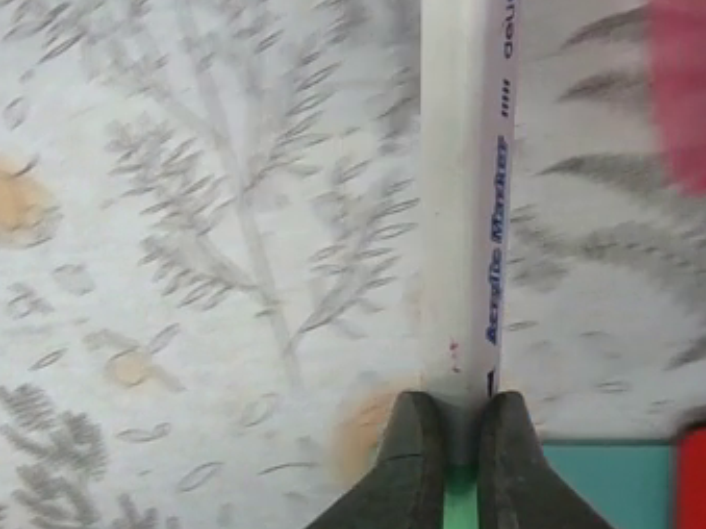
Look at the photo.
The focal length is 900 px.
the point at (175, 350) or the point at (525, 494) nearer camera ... The point at (525, 494)
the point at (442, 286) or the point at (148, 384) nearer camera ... The point at (442, 286)
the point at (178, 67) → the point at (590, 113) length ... 3.7 inches
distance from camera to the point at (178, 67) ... 8.1 inches
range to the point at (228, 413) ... 9.2 inches
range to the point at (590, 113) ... 8.4 inches
